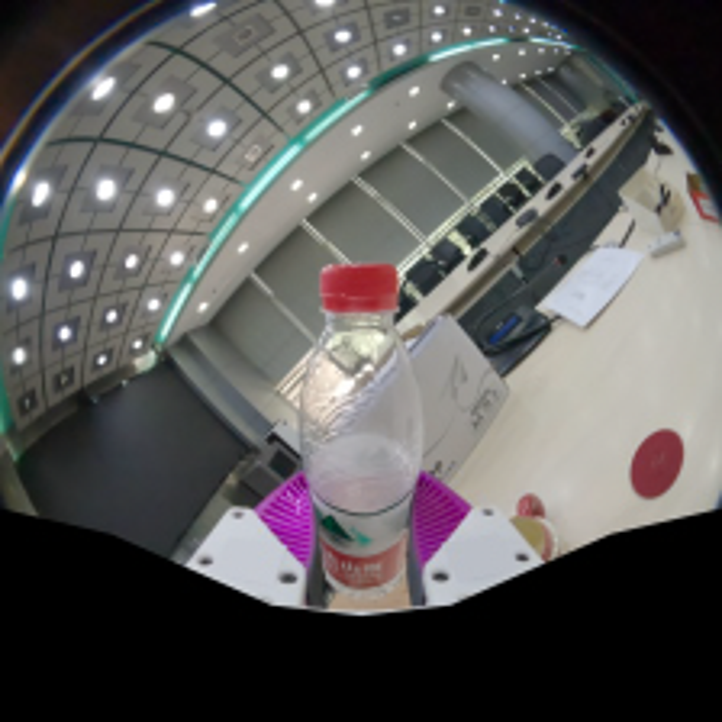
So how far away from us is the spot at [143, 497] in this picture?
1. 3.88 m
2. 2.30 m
2.
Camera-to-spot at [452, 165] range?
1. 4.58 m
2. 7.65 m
1.
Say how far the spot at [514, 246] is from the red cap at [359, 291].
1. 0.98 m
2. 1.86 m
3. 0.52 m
2.
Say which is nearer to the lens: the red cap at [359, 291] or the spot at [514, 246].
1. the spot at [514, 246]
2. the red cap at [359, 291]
2.
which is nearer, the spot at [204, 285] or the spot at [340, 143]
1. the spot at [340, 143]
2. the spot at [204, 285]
1.
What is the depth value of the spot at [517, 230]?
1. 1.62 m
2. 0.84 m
1.
